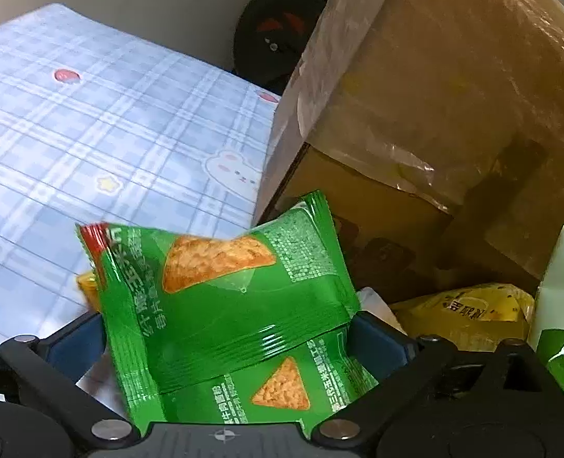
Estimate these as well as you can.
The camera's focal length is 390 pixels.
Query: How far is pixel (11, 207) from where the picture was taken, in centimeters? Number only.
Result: 17.7
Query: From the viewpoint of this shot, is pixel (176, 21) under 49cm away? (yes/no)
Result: no
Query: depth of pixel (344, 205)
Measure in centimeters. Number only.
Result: 21.8
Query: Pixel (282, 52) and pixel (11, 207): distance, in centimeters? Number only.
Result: 116.4
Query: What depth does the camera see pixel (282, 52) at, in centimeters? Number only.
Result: 117.9
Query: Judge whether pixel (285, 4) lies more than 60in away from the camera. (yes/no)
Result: no
